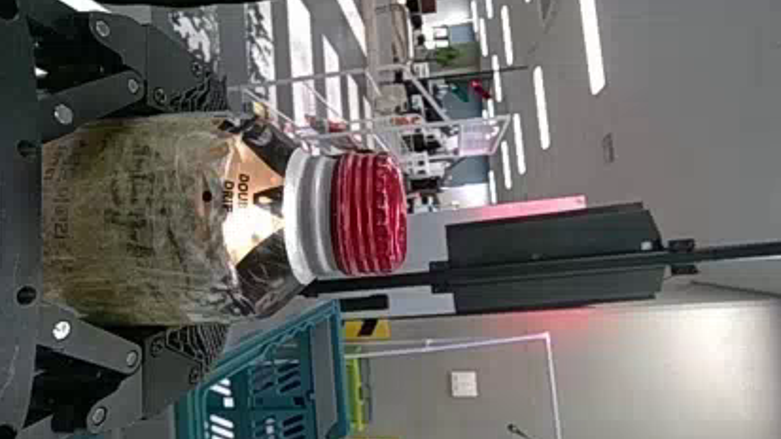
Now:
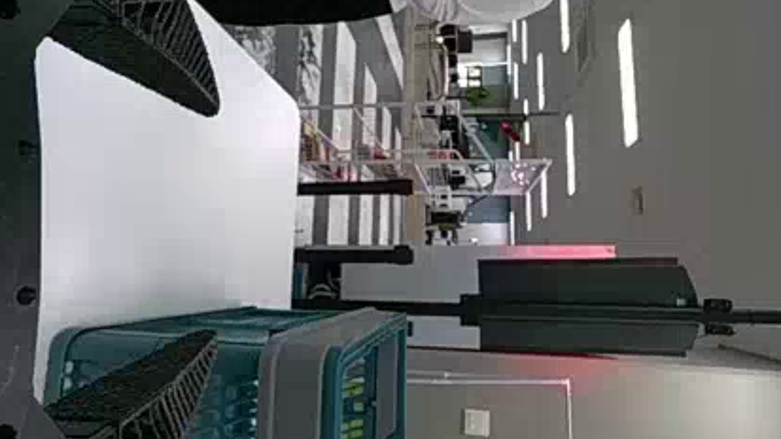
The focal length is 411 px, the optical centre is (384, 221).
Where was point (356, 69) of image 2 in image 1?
[313, 39]
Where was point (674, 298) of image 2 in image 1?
[639, 243]
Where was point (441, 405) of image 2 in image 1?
[427, 371]
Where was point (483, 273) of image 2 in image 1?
[450, 238]
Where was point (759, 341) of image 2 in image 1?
[727, 274]
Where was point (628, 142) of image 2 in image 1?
[595, 90]
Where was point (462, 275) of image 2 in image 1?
[433, 242]
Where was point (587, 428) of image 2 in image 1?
[569, 377]
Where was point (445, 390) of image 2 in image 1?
[429, 357]
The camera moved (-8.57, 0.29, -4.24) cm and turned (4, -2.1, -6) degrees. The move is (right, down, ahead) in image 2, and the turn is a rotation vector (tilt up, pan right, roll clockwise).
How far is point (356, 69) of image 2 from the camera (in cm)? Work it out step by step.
In image 1: (313, 39)
Lens distortion: small
Corrected for the turn = (313, 39) rotated by (-4, 2.1, 6) degrees = (347, 68)
Shift in x = 347 − 356 = -9 px, too small to triangulate
Depth ≈ 424.4 cm
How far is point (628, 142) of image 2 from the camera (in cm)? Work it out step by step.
In image 1: (595, 90)
Lens distortion: small
Corrected for the turn = (595, 90) rotated by (-4, 2.1, 6) degrees = (622, 142)
Shift in x = 622 − 628 = -6 px, too small to triangulate
Depth ≈ 414.2 cm
